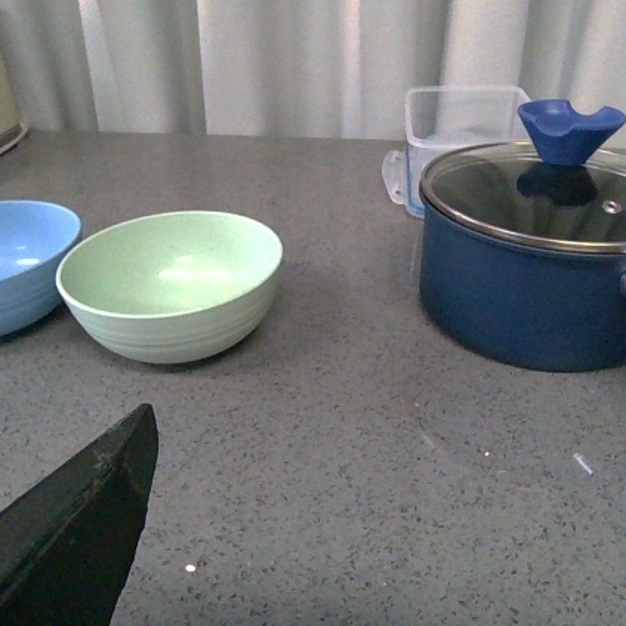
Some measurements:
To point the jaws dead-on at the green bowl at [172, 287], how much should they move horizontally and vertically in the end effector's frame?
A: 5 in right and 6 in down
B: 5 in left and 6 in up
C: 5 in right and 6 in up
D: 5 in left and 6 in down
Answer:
D
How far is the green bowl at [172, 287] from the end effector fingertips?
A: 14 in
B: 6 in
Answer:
A
